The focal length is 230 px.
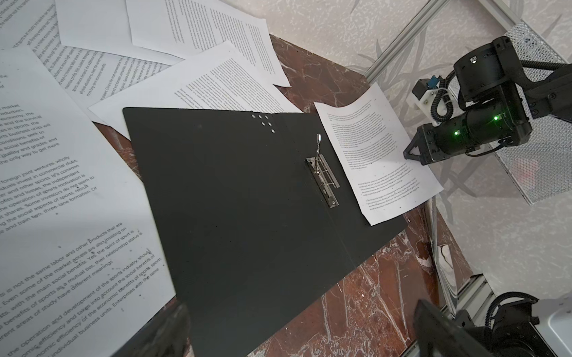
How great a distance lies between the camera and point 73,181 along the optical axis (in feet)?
0.786

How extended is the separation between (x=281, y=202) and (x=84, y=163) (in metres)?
0.235

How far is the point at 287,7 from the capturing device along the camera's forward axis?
59.8cm

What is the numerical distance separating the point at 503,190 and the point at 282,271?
658mm

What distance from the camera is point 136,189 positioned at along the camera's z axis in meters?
0.265

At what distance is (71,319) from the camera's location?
19.4cm

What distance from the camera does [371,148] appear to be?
0.520m

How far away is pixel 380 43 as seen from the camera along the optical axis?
79.2cm

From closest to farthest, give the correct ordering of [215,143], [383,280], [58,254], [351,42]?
1. [58,254]
2. [215,143]
3. [383,280]
4. [351,42]

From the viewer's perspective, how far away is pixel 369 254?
1.340 feet

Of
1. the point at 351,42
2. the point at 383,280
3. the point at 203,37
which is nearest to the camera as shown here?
the point at 383,280

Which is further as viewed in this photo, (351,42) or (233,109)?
(351,42)

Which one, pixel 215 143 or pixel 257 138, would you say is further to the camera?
pixel 257 138

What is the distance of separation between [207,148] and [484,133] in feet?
1.341

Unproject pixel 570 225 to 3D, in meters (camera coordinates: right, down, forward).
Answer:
(0.661, 0.101, 0.484)

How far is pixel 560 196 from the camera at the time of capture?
0.497 metres

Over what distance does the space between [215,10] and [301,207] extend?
44.6cm

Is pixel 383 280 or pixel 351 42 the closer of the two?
pixel 383 280

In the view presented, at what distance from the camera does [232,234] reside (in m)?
0.295

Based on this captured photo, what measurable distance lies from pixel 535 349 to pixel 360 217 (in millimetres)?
299

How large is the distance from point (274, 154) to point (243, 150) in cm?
5.7

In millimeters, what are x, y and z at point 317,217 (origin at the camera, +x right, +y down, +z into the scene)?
(54, 62, 385)

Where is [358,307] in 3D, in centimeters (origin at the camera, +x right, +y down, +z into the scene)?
(11.2, 18.6, 34.1)
